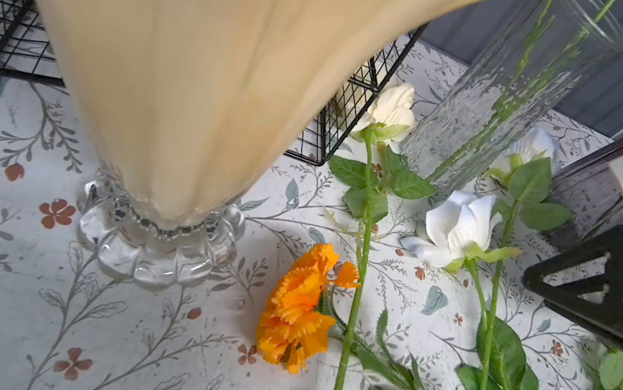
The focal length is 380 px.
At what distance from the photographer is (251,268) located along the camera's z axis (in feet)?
0.873

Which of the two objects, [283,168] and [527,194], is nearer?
[283,168]

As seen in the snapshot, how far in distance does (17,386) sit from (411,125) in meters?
0.312

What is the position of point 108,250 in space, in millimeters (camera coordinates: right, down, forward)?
(-108, 29, 232)

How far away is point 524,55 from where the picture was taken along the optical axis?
26.5 centimetres

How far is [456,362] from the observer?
28.6cm

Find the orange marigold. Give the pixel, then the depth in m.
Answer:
(301, 305), 0.226 m

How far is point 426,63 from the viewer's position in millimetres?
501

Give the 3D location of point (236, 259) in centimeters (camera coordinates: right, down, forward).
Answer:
(-4.7, 4.0, 26.6)

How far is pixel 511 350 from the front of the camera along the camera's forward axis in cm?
30.1

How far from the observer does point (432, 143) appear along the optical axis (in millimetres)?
351

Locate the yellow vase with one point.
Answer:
[218, 44]

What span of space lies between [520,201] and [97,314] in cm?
36.9

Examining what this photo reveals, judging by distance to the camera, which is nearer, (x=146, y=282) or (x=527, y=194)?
(x=146, y=282)

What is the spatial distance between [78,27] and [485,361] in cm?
31.1

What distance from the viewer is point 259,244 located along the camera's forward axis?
0.277m

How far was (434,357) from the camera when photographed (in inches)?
11.09

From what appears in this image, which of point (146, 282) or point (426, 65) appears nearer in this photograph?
point (146, 282)

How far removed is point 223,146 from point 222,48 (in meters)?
0.049
